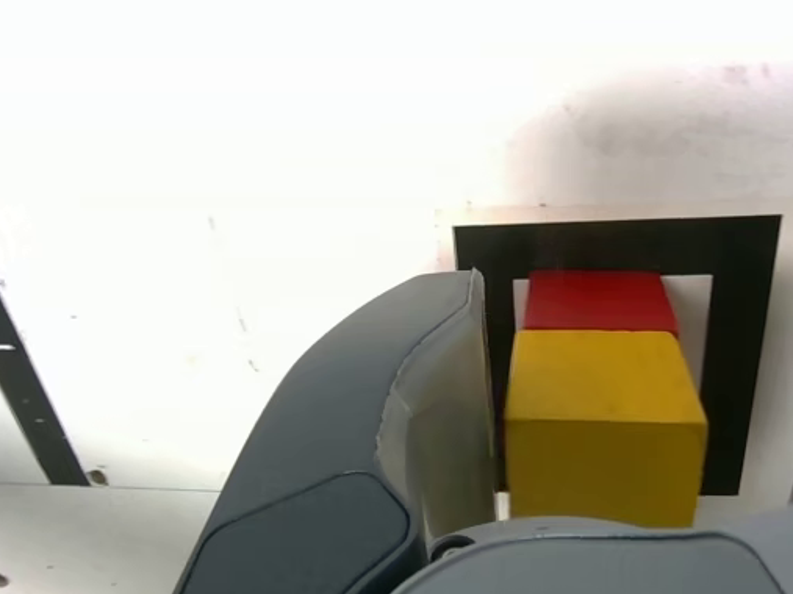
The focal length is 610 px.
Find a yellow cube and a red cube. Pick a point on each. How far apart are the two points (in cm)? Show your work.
Yellow cube: pixel (607, 419), depth ≈ 12.4 cm
Red cube: pixel (599, 302), depth ≈ 17.0 cm
Gap in the image plane ≈ 2.7 cm
Depth gap = 17.0 − 12.4 = 4.6 cm
Distance = √(gap in the image plane² + depth gap²) = √(2.7² + 4.6²) = 5.3 cm
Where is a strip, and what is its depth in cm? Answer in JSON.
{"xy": [21, 374], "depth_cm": 23.8}
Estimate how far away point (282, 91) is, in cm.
17.7
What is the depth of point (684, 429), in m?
0.122
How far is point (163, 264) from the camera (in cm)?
20.8
